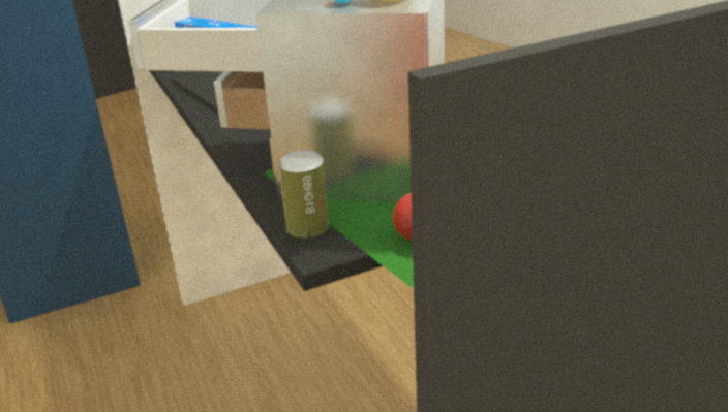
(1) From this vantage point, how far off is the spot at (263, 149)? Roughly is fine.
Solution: 1431 mm
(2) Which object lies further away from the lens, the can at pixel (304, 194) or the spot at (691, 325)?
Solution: The can at pixel (304, 194)
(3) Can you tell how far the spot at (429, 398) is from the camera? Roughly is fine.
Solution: 724 mm
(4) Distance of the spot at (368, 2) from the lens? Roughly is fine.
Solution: 1128 mm
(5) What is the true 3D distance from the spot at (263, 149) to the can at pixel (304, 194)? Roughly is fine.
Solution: 357 mm
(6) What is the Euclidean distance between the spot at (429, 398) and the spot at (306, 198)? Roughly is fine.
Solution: 453 mm
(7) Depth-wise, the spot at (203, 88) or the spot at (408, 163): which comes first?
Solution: The spot at (408, 163)
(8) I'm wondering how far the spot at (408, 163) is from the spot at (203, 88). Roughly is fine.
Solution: 702 mm
